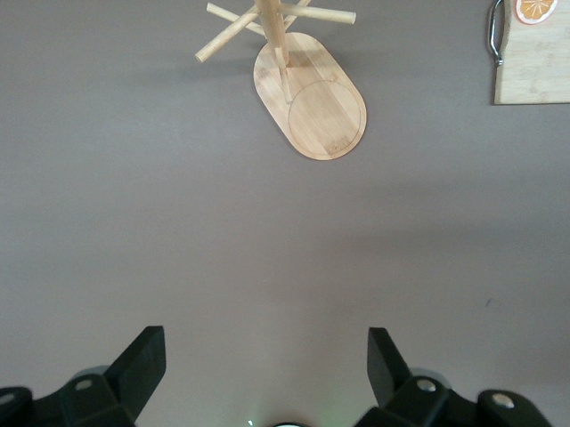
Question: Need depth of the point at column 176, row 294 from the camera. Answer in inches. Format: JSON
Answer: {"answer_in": 26}

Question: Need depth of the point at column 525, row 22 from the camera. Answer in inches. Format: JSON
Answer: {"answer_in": 21}

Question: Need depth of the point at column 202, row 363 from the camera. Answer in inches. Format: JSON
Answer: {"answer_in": 27}

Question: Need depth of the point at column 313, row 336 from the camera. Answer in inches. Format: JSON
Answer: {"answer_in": 26}

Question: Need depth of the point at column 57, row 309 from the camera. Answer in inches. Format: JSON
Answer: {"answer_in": 26}

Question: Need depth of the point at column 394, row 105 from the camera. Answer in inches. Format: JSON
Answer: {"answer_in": 22}

